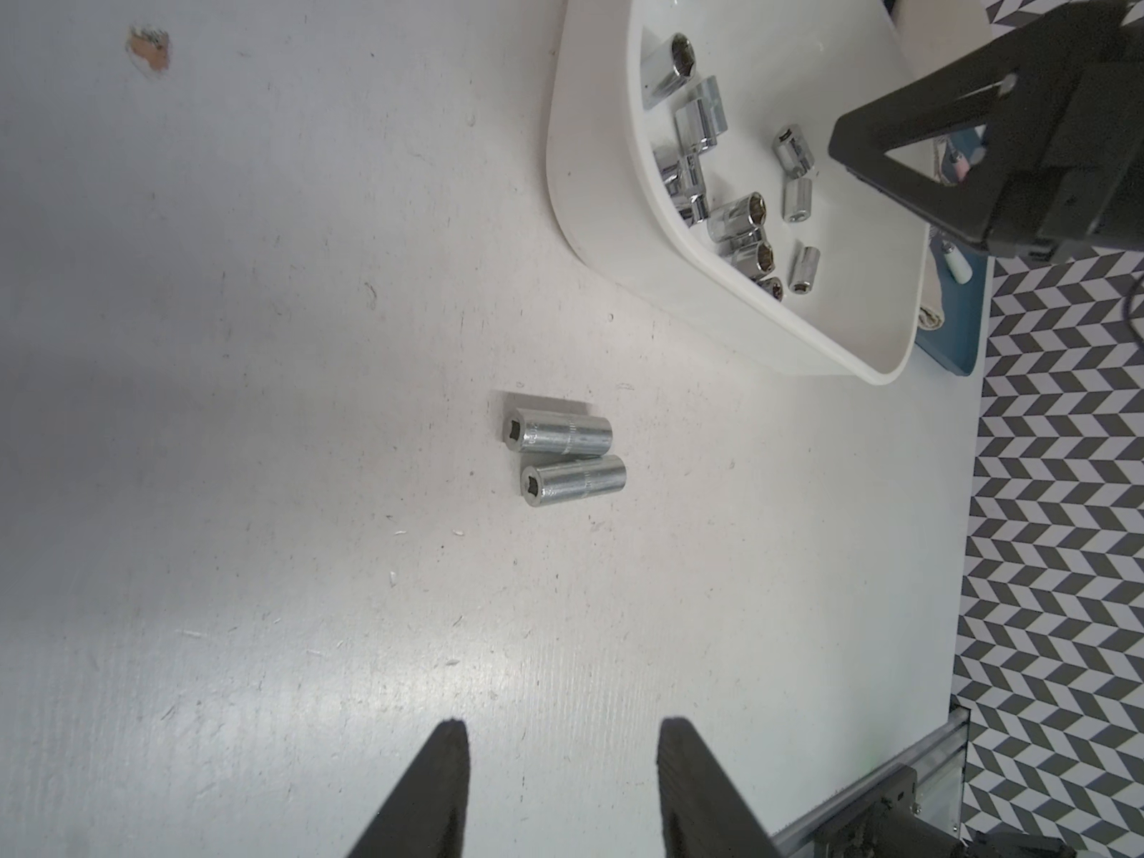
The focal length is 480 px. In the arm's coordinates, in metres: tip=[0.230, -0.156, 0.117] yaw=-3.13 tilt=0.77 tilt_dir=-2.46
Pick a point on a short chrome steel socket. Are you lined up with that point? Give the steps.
Short chrome steel socket: at (668, 66)
Going straight down, the gripper lands at: (364, 595)
Error right in the picture ≈ 0.130 m
Error up in the picture ≈ 0.215 m
Picture right, in the arm's axes = (cos(yaw), sin(yaw)) = (cos(-3.13), sin(-3.13)) = (-1.000, -0.012)
Picture up, in the arm's axes = (-sin(yaw), cos(yaw)) = (0.012, -1.000)
Move = error right * picture right + error up * picture up = 0.130 * (-1.000, -0.012) + 0.215 * (0.012, -1.000) = (-0.127, -0.217) m
Goal = tip + move = (0.230, -0.156) + (-0.127, -0.217) = (0.103, -0.373) m
Distance to move = sqrt((-0.127)^2 + (-0.217)^2) = 0.251 m
Lined up (within 0.02 m)? 0.251 >= 0.02, so no
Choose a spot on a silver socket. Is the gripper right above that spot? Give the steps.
Silver socket: at (592, 477)
Going straight down, the gripper lands at: (364, 595)
Error right in the picture ≈ 0.095 m
Error up in the picture ≈ 0.037 m
Picture right, in the arm's axes = (cos(yaw), sin(yaw)) = (cos(-3.13), sin(-3.13)) = (-1.000, -0.012)
Picture up, in the arm's axes = (-sin(yaw), cos(yaw)) = (0.012, -1.000)
Move = error right * picture right + error up * picture up = 0.095 * (-1.000, -0.012) + 0.037 * (0.012, -1.000) = (-0.095, -0.038) m
Goal = tip + move = (0.230, -0.156) + (-0.095, -0.038) = (0.135, -0.194) m
Distance to move = sqrt((-0.095)^2 + (-0.038)^2) = 0.102 m
Lined up (within 0.02 m)? 0.102 >= 0.02, so no
